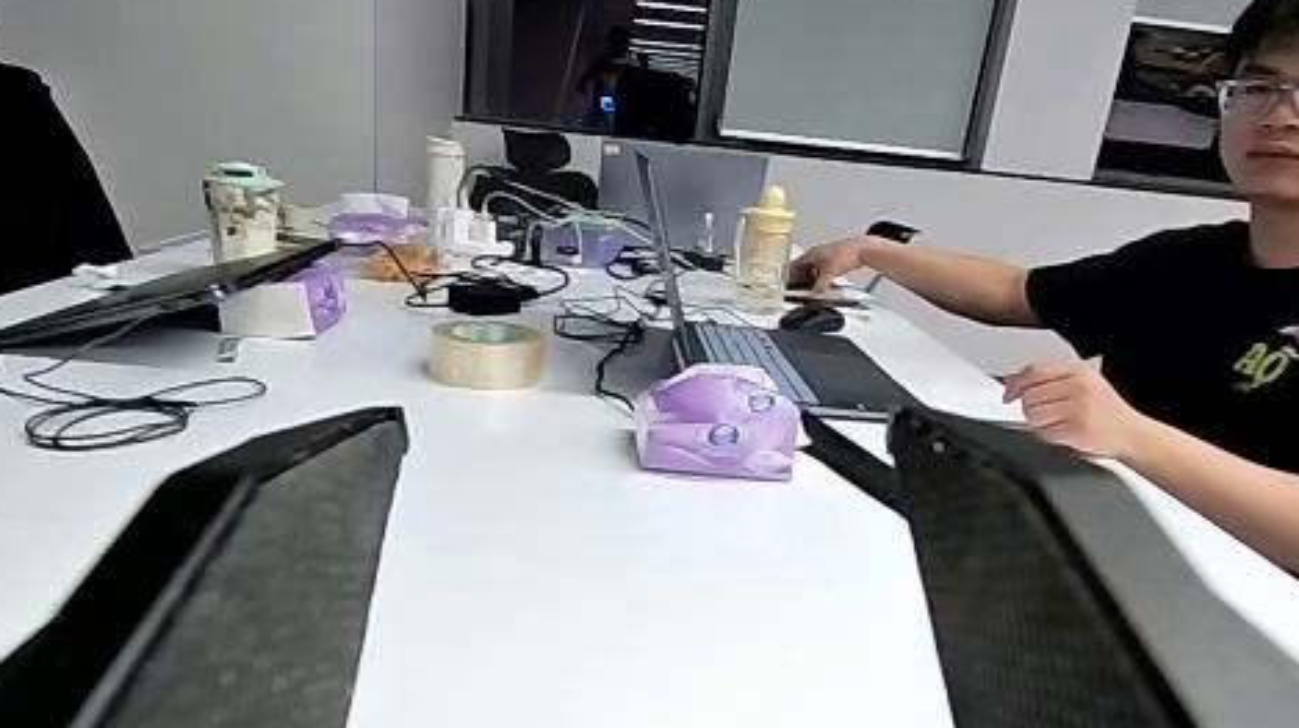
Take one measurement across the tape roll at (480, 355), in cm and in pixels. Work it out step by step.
True span: about 10.5 cm
Edge pixels: (430, 355), (544, 355)
Span in the image = 544 - 430 = 114 px
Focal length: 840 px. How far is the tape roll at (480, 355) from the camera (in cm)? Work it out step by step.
Depth = focal length * true span / span in the image = 840 * 10.5 / 114 = 77.4 cm
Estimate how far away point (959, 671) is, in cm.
8.3
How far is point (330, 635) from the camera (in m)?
0.08
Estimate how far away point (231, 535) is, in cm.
6.6
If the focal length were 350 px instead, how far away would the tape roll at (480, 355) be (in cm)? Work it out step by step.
Depth = focal length * true span / span in the image = 350 * 10.5 / 114 = 32.2 cm
